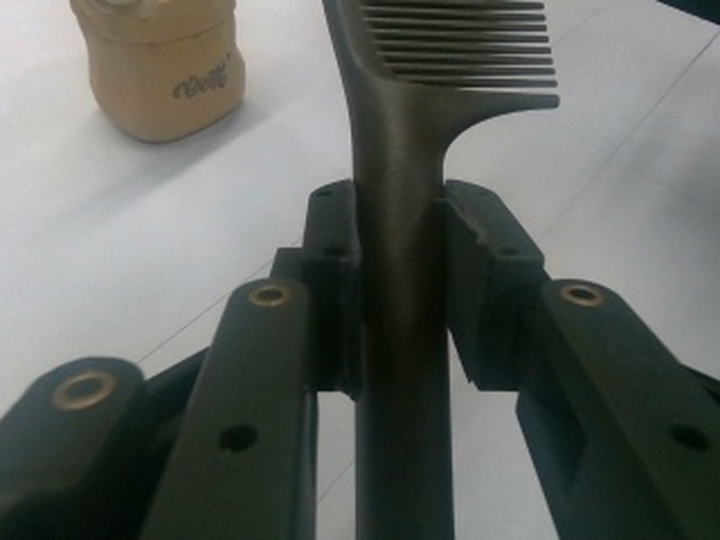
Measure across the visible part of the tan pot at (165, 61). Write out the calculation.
Physical size ≈ 7.9 cm
Edges: (91, 70), (244, 70)
Size in pixels = 244 − 91 = 153 px
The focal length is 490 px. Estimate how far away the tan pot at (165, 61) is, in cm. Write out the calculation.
Distance = focal length × physical size / size in pixels = 490 × 7.9 / 153 = 25.3 cm
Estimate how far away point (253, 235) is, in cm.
24.8
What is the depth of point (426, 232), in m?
0.101
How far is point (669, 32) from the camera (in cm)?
42.2
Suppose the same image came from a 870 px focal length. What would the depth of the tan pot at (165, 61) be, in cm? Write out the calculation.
Distance = focal length × physical size / size in pixels = 870 × 7.9 / 153 = 44.9 cm
